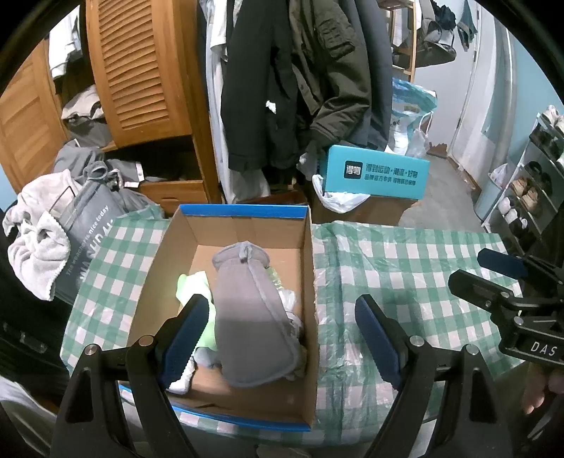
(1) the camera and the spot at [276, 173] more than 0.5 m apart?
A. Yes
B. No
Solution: A. Yes
